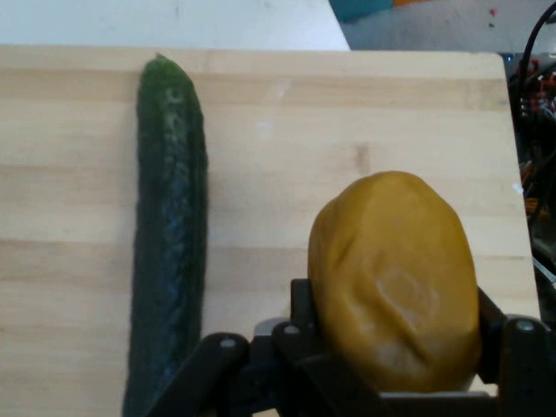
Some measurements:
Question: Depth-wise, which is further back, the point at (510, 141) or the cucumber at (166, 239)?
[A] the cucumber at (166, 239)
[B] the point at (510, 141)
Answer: [B] the point at (510, 141)

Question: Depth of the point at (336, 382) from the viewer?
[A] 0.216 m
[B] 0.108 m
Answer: [B] 0.108 m

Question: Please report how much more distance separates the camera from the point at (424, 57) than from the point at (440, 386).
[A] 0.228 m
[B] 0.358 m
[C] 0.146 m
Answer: [A] 0.228 m

